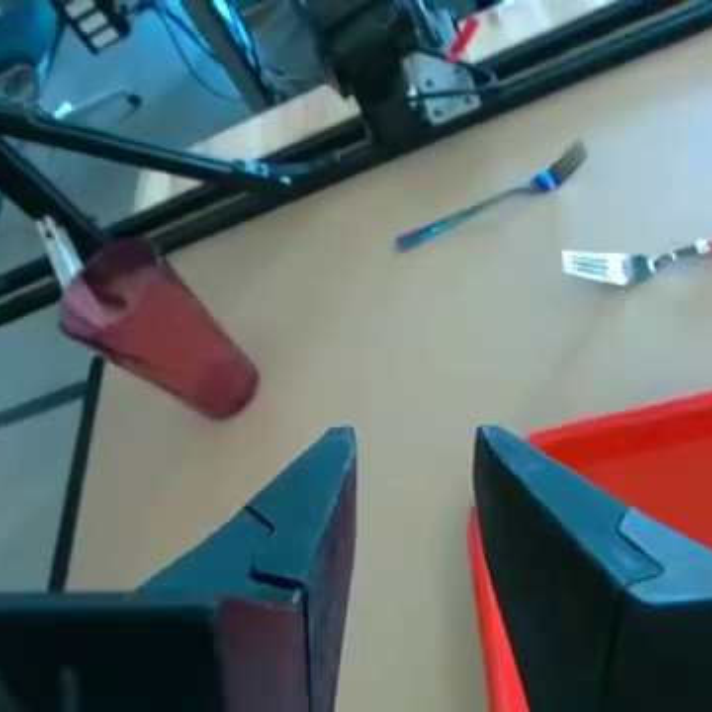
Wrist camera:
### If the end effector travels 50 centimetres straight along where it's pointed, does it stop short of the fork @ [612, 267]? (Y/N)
N

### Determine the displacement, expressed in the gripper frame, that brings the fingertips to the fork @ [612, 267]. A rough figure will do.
right by 17 centimetres, down by 5 centimetres, forward by 37 centimetres

